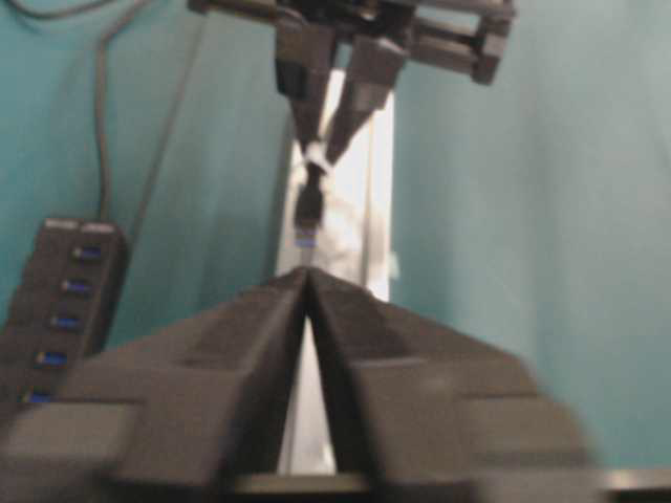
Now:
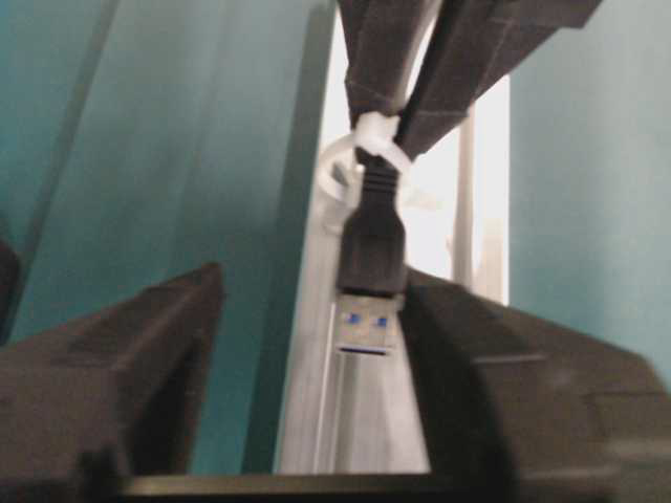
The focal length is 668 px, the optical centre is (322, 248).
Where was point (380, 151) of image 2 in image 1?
[317, 161]
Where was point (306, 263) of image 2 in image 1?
[286, 230]
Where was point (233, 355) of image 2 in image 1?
[247, 286]
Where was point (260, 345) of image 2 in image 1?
[261, 281]
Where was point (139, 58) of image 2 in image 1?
[191, 138]
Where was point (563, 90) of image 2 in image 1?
[432, 152]
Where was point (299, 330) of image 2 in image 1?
[282, 261]
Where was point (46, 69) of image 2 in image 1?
[138, 144]
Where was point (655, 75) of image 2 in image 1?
[486, 143]
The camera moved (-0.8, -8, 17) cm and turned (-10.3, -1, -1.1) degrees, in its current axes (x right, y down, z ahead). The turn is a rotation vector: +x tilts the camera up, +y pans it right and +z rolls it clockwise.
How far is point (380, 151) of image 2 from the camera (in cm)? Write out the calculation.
In image 1: (317, 161)
Lens distortion: small
Corrected for the turn = (317, 161) rotated by (10.3, 1, 1.1) degrees = (332, 35)
Disparity in y = 35 - 151 = -116 px
Pixels from centre = 35 - 248 = -213 px
Depth = (focal length * move down - pixels from centre * move ahead) / disparity = (668 * (-8) - (-213) * 17) / (-116) = (-5344 - (-3621)) / (-116) = -1723 / (-116) = 14.9 cm
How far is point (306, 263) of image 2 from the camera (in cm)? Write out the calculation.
In image 1: (286, 230)
Lens distortion: small
Corrected for the turn = (286, 230) rotated by (10.3, 1, 1.1) degrees = (299, 107)
Disparity in y = 107 - 263 = -156 px
Pixels from centre = 107 - 248 = -141 px
Depth = (focal length * move down - pixels from centre * move ahead) / disparity = (668 * (-8) - (-141) * 17) / (-156) = (-5344 - (-2397)) / (-156) = -2947 / (-156) = 18.9 cm
